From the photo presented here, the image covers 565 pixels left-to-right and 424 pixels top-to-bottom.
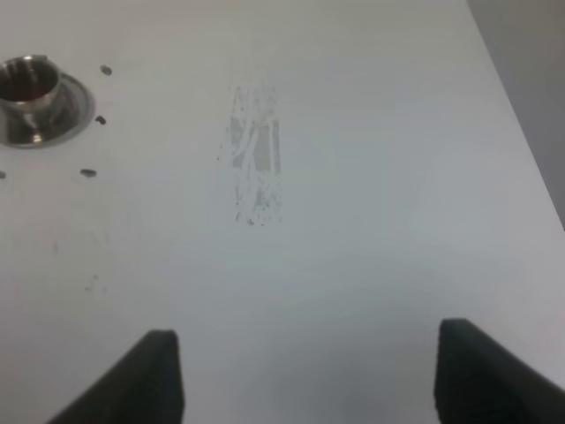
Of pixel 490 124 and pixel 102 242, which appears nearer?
pixel 102 242

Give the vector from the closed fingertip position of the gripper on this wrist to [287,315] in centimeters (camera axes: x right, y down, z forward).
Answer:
(0.0, 4.3, 26.5)

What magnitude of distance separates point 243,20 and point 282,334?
14.37 inches

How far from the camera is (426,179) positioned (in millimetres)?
476

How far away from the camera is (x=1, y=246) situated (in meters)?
0.396

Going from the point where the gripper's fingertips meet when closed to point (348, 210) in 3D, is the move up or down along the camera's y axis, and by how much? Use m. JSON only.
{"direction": "up", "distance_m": 0.032}

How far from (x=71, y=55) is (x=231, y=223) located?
0.252 m

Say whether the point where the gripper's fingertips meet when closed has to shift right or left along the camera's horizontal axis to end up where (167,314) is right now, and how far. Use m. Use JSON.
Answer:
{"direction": "left", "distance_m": 0.084}

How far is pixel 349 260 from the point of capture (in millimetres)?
419

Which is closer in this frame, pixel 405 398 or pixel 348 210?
pixel 405 398

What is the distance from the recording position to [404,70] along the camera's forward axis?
1.856 ft

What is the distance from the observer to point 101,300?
37.8 cm

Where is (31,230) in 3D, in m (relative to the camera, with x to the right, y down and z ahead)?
(-0.189, 0.012, 0.406)

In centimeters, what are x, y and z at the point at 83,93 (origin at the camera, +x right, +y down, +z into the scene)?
(-18.3, -11.0, 49.3)

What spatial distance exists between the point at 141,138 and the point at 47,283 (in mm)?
153

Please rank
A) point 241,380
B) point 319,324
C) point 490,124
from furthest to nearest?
point 490,124, point 319,324, point 241,380

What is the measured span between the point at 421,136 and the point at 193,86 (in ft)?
0.730

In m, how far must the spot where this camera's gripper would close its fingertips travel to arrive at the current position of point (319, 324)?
0.269

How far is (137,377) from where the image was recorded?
94 millimetres

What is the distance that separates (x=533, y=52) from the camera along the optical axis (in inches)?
22.53

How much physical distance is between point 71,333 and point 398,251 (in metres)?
0.247

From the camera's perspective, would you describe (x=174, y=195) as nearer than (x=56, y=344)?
No

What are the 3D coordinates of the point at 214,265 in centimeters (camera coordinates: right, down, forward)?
(-5.3, 3.9, 40.4)

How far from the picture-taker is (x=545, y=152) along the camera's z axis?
522mm

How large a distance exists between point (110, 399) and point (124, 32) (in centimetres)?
53.4

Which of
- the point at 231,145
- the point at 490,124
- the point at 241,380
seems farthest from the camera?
the point at 490,124

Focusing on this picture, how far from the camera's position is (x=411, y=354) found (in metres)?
0.378
